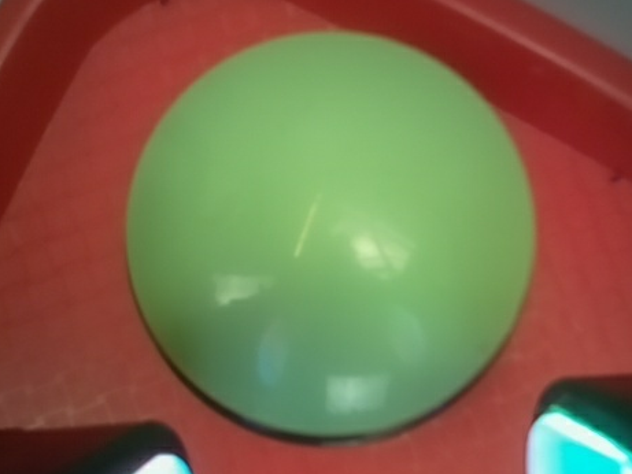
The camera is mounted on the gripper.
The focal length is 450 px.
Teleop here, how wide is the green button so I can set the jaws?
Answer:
6.9 cm
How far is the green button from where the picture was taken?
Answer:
7.2 cm
